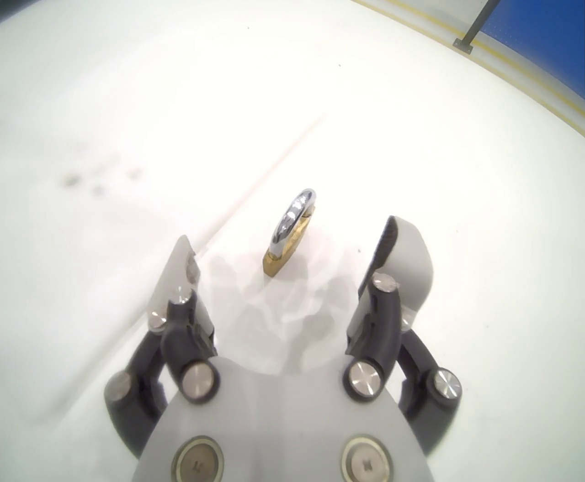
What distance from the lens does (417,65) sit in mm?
248

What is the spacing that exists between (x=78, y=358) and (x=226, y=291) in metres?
0.094

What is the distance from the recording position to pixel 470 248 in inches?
6.74

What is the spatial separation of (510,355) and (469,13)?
213.1 cm

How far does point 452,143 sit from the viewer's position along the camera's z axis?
209 mm

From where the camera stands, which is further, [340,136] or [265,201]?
[340,136]

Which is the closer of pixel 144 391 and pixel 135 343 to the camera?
pixel 144 391

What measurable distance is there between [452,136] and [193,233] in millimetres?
257

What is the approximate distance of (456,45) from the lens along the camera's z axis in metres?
1.361

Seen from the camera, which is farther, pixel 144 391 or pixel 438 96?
pixel 438 96

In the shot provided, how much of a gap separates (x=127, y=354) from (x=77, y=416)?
1.71 inches

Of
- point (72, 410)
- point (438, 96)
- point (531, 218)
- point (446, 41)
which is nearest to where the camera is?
point (72, 410)

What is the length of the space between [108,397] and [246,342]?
0.080 metres

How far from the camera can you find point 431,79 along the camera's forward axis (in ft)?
0.790

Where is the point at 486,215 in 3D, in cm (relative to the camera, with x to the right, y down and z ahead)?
(17.0, -1.5, 18.4)

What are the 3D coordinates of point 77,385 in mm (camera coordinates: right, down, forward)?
(-124, 89, 116)

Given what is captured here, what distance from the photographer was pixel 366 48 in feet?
0.825

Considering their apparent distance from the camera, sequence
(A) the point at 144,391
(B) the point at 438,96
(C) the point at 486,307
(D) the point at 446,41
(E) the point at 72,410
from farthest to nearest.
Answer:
(D) the point at 446,41 > (B) the point at 438,96 > (C) the point at 486,307 > (E) the point at 72,410 > (A) the point at 144,391

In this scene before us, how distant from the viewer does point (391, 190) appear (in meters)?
0.184

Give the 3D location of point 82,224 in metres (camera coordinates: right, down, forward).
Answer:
(-0.147, -0.006, 0.148)

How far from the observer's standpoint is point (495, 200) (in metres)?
0.190

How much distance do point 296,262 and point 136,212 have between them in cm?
12.0

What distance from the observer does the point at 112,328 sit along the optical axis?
12.8 centimetres
